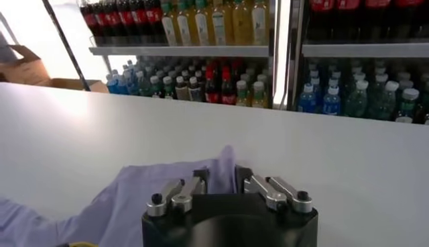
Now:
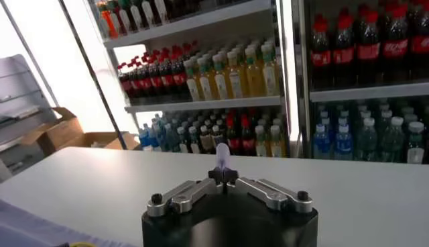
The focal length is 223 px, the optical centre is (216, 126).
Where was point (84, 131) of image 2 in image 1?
[50, 77]
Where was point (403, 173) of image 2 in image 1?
[418, 138]
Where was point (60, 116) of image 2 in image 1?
[21, 57]
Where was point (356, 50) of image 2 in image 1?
out of view
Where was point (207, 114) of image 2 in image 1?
[186, 64]
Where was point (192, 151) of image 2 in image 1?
hidden
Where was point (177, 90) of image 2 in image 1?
[151, 30]
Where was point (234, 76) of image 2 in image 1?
[218, 18]
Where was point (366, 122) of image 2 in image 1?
[358, 85]
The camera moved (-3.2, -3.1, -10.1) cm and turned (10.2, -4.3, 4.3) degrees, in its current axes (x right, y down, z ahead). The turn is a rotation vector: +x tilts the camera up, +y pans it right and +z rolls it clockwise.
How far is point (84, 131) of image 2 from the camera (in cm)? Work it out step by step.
Match in image 1: (50, 77)
Lens distortion: small
Without the rotation = (50, 77) rotated by (-10.2, 4.3, -4.3) degrees = (76, 130)
Disparity in x = 76 - 84 = -8 px, too small to triangulate
Depth by eye ≈ 262.3 cm
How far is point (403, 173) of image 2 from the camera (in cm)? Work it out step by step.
Match in image 1: (418, 138)
Lens distortion: small
Without the rotation = (418, 138) rotated by (-10.2, 4.3, -4.3) degrees = (457, 164)
Disparity in x = 457 - 403 = 54 px
Pixels from centre = 457 - 216 = 241 px
Depth = (focal length · move right - pixels from centre · move ahead) / disparity = (223 · (-3.2) - 241 · (-10.1)) / 54 = (-713.6 - (-2434.1)) / 54 = 1720.5 / 54 = 31.9 cm
